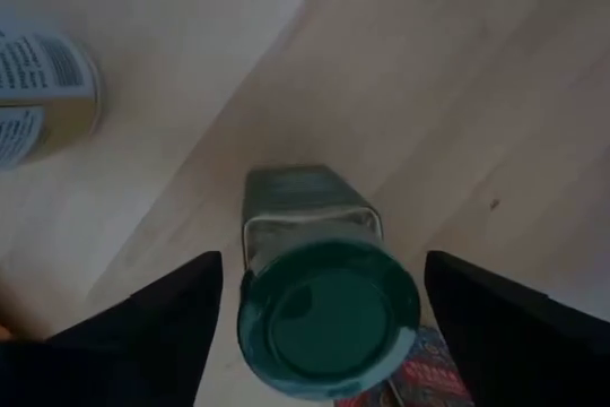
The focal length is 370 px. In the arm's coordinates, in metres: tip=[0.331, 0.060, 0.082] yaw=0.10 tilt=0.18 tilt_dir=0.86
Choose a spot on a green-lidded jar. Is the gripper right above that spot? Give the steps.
Green-lidded jar: at (330, 306)
Where the gripper would land: (325, 266)
Gap right in the image ≈ -0.005 m
Gap up in the image ≈ 0.001 m
Image right, in the arm's axes = (cos(yaw), sin(yaw)) = (cos(0.10), sin(0.10)) = (0.995, 0.100)
Image up, in the arm's axes = (-sin(yaw), cos(yaw)) = (-0.100, 0.995)
Move = gap right · image right + gap up · image up = -0.005 · (0.995, 0.100) + 0.001 · (-0.100, 0.995) = (-0.005, 0.000) m
Goal = tip + move = (0.331, 0.060) + (-0.005, 0.000) = (0.326, 0.060) m
Distance to move = √((-0.005)² + 0.000²) = 0.005 m
Lined up (within 0.02 m)? 0.005 < 0.02, so yes
